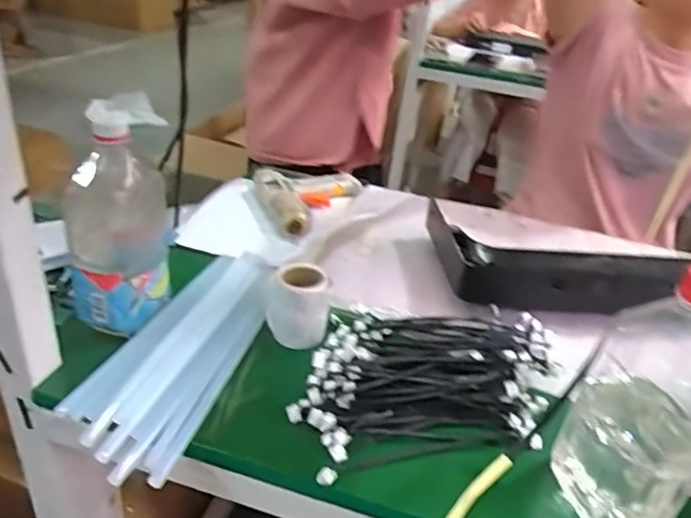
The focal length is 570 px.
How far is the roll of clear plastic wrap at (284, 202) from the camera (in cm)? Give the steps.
Endpoints: (259, 168), (303, 235)
Actual size: about 12.2 cm
Size in the image = sqrt((303 - 259)^2 + (235 - 168)^2) = 80 px
Depth = focal length * actual size / size in the image = 570 * 12.2 / 80 = 86.9 cm
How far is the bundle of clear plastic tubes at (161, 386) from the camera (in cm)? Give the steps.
Endpoints: (82, 444), (270, 270)
Actual size: about 26.5 cm
Size in the image = sqrt((270 - 82)^2 + (444 - 270)^2) = 256 px
Depth = focal length * actual size / size in the image = 570 * 26.5 / 256 = 59.0 cm
